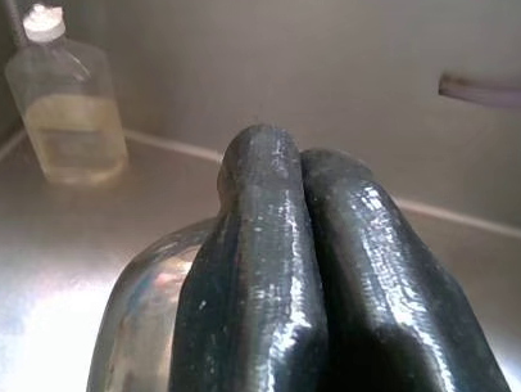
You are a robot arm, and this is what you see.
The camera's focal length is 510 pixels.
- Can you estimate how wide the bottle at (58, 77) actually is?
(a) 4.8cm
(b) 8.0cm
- (b) 8.0cm
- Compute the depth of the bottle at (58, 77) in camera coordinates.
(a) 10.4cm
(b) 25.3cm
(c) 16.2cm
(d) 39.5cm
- (d) 39.5cm
